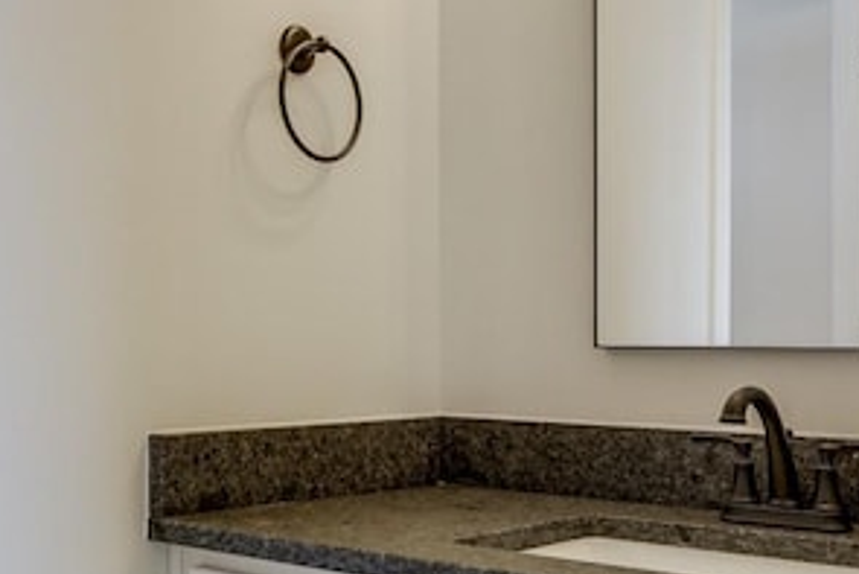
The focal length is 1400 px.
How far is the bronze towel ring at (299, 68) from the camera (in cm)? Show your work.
Edge pixels: (318, 33), (318, 168)
Real size ≈ 19.1 cm
Size in the image = 168 - 33 = 135 px
Distance from the camera = focal length · real size / size in the image = 1400 · 19.1 / 135 = 198.1 cm
